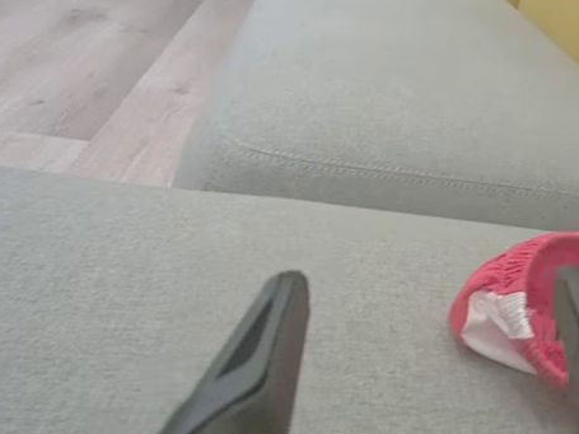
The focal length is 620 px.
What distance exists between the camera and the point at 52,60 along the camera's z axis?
1618 millimetres

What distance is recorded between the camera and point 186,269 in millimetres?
333

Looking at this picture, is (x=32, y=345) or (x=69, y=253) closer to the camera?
(x=32, y=345)

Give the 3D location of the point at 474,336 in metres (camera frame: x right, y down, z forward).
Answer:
(0.083, 0.055, 0.273)

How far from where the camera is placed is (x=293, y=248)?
0.360m

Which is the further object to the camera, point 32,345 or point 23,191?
point 23,191

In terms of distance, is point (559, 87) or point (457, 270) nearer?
point (457, 270)

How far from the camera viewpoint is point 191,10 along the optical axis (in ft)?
7.160

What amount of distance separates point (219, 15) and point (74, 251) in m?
1.975

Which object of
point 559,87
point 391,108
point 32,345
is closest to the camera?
point 32,345

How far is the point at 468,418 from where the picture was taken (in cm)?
24.8

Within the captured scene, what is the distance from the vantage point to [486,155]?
58.0 cm

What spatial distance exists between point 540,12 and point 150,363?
130.5cm

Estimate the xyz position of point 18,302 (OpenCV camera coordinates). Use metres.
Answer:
(-0.116, 0.038, 0.302)

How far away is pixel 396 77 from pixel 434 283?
39.6cm

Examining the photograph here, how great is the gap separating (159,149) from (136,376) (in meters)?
1.042

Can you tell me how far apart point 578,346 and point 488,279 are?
0.624 ft

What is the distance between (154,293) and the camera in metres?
0.312

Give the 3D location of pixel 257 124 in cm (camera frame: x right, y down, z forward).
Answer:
(-2.7, -8.6, 59.7)

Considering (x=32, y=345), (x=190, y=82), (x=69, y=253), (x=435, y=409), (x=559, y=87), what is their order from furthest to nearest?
1. (x=190, y=82)
2. (x=559, y=87)
3. (x=69, y=253)
4. (x=32, y=345)
5. (x=435, y=409)

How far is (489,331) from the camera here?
0.887 ft

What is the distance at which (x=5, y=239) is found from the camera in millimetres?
349
